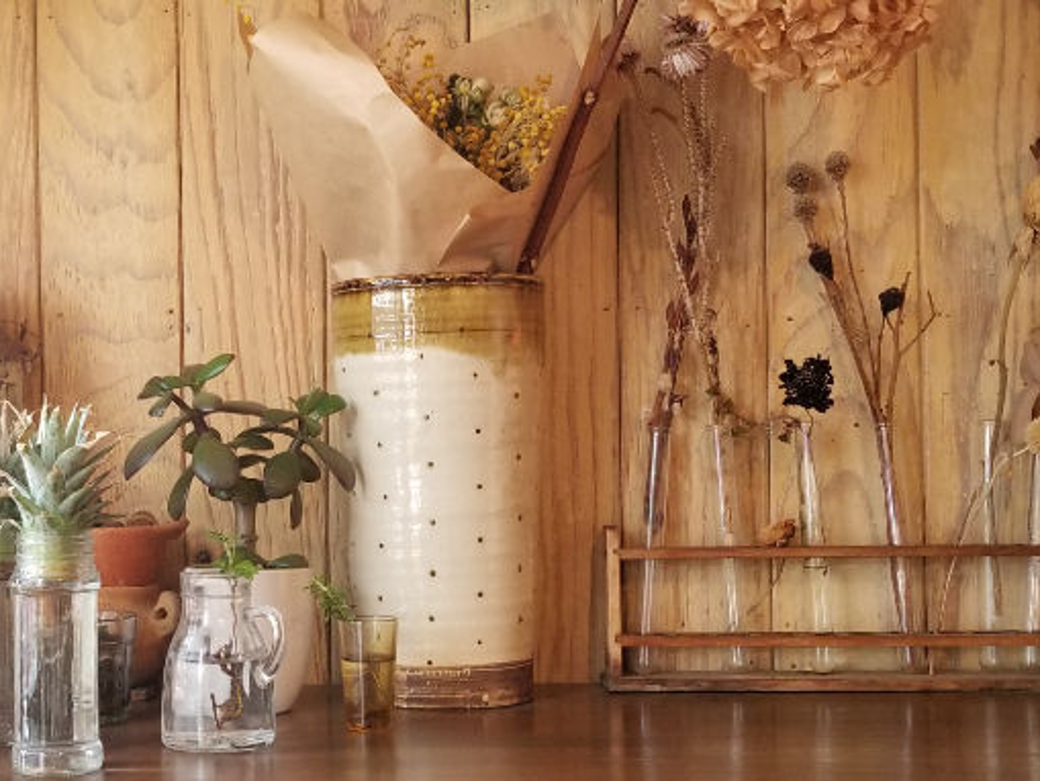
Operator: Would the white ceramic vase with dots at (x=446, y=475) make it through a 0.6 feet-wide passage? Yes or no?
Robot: yes
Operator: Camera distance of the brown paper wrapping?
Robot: From where the picture was taken, the brown paper wrapping is about 4.7 feet away.
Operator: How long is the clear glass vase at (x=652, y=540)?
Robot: Measured along its longest side, the clear glass vase at (x=652, y=540) is about 0.6 feet.
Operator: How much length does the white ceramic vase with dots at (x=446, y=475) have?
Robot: Lengthwise, the white ceramic vase with dots at (x=446, y=475) comes in at around 1.0 feet.
